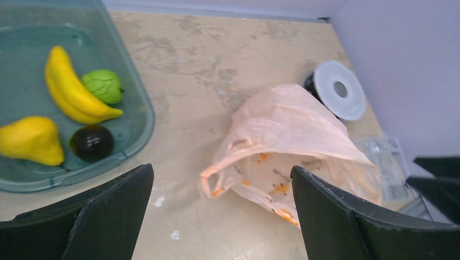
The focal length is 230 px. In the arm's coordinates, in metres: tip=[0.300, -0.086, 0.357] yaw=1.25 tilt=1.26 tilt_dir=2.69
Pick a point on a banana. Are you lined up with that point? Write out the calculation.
Banana: pixel (78, 104)
Spot straight below the gripper: (157, 208)
Error right in the picture ≈ -0.155 m
Error up in the picture ≈ 0.157 m
Picture right, in the arm's axes = (cos(yaw), sin(yaw)) = (cos(1.25), sin(1.25)) = (0.315, 0.949)
Picture up, in the arm's axes = (-sin(yaw), cos(yaw)) = (-0.949, 0.315)
Move = error right × picture right + error up × picture up = -0.155 × (0.315, 0.949) + 0.157 × (-0.949, 0.315) = (-0.198, -0.098) m
New position = tip + move = (0.300, -0.086) + (-0.198, -0.098) = (0.102, -0.184) m
Distance to move = √((-0.198)² + (-0.098)²) = 0.221 m
Lined up (within 0.02 m)? 0.221 ≥ 0.02, so no
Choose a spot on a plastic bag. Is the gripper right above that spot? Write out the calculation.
Plastic bag: pixel (286, 134)
Spot straight below the gripper: (157, 208)
Error right in the picture ≈ 0.196 m
Error up in the picture ≈ 0.127 m
Picture right, in the arm's axes = (cos(yaw), sin(yaw)) = (cos(1.25), sin(1.25)) = (0.315, 0.949)
Picture up, in the arm's axes = (-sin(yaw), cos(yaw)) = (-0.949, 0.315)
Move = error right × picture right + error up × picture up = 0.196 × (0.315, 0.949) + 0.127 × (-0.949, 0.315) = (-0.059, 0.226) m
New position = tip + move = (0.300, -0.086) + (-0.059, 0.226) = (0.241, 0.140) m
Distance to move = √((-0.059)² + 0.226²) = 0.234 m
Lined up (within 0.02 m)? 0.234 ≥ 0.02, so no
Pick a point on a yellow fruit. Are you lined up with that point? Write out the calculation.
Yellow fruit: pixel (29, 136)
Spot straight below the gripper: (157, 208)
Error right in the picture ≈ -0.202 m
Error up in the picture ≈ 0.089 m
Picture right, in the arm's axes = (cos(yaw), sin(yaw)) = (cos(1.25), sin(1.25)) = (0.315, 0.949)
Picture up, in the arm's axes = (-sin(yaw), cos(yaw)) = (-0.949, 0.315)
Move = error right × picture right + error up × picture up = -0.202 × (0.315, 0.949) + 0.089 × (-0.949, 0.315) = (-0.148, -0.164) m
New position = tip + move = (0.300, -0.086) + (-0.148, -0.164) = (0.152, -0.250) m
Distance to move = √((-0.148)² + (-0.164)²) = 0.221 m
Lined up (within 0.02 m)? 0.221 ≥ 0.02, so no
